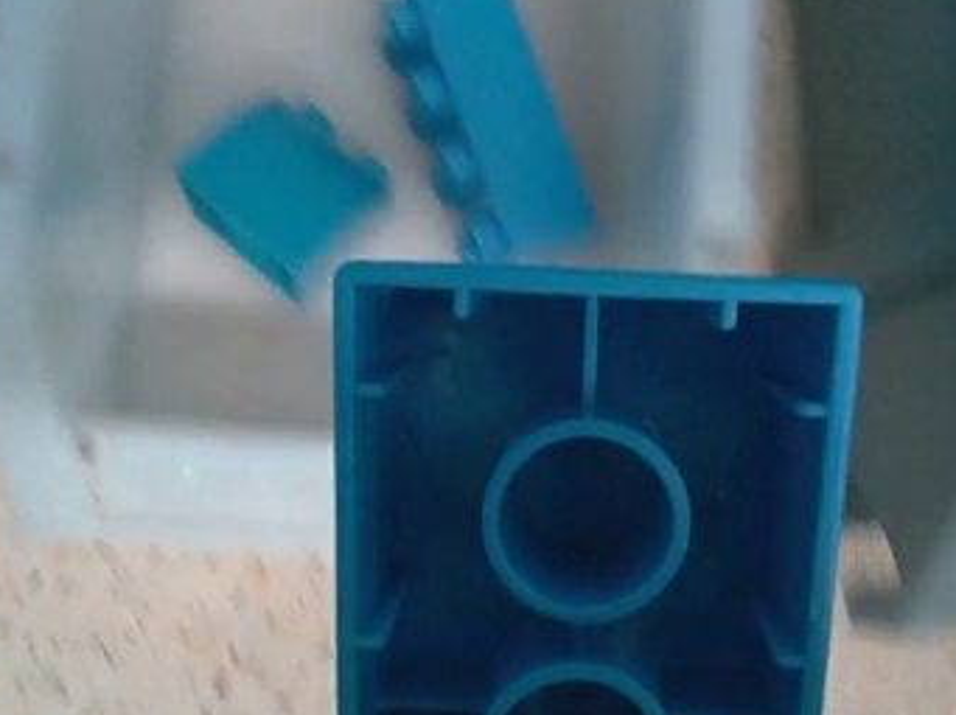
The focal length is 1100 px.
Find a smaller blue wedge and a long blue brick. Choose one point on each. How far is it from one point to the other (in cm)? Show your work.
Smaller blue wedge: at (278, 189), depth ≈ 21.2 cm
Long blue brick: at (595, 607), depth ≈ 7.0 cm
Difference in the image plane ≈ 8.1 cm
Depth difference = 21.2 - 7.0 = 14.2 cm
Distance = √(difference in the image plane² + depth difference²) = √(8.1² + 14.2²) = 16.3 cm
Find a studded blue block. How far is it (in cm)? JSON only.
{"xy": [489, 99], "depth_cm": 21.7}
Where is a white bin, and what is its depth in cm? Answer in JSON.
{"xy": [51, 323], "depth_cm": 17.5}
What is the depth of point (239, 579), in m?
0.234
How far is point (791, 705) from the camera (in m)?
0.069
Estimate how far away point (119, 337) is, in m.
0.221
